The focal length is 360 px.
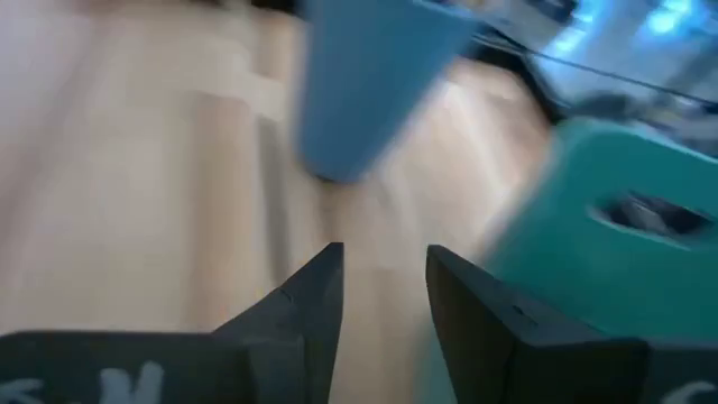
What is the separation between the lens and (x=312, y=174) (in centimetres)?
22.8

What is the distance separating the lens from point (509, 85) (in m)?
0.393

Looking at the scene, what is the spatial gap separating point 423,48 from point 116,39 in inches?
8.48

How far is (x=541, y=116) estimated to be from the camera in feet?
1.232

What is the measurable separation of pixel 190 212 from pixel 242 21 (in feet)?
0.633

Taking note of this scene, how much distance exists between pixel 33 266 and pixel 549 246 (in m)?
0.222

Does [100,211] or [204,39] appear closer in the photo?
[100,211]

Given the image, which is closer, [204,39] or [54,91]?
[54,91]

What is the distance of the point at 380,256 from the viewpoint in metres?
0.210

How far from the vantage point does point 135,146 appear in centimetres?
19.8

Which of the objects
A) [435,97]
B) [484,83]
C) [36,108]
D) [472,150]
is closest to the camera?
[36,108]

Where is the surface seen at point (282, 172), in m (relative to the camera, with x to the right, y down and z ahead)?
(-0.045, -0.020, 0.221)

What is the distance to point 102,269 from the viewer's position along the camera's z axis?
0.157 metres

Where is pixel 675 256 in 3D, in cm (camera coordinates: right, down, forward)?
(14.4, 2.3, 16.1)

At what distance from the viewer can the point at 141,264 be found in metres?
0.164

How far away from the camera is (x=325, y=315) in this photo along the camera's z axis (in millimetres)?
72

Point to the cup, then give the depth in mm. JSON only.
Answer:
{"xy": [370, 77], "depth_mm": 160}

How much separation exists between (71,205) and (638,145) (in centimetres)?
24.1
